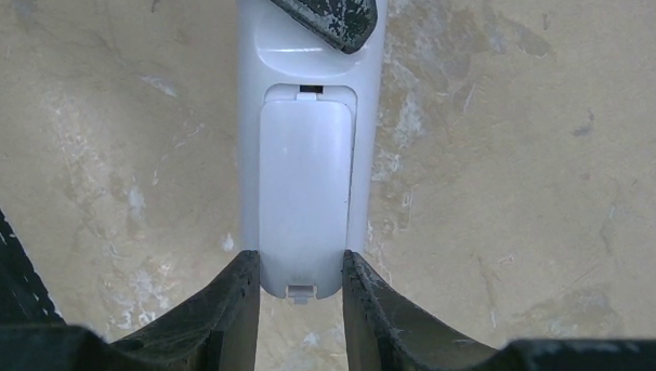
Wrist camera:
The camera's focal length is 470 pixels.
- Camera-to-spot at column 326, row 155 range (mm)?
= 139
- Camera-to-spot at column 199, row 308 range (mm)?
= 93
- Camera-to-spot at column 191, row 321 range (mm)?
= 85
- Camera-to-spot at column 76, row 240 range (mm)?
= 273
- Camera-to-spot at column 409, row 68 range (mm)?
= 286
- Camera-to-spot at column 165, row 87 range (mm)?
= 275
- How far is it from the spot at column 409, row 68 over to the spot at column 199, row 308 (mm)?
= 228
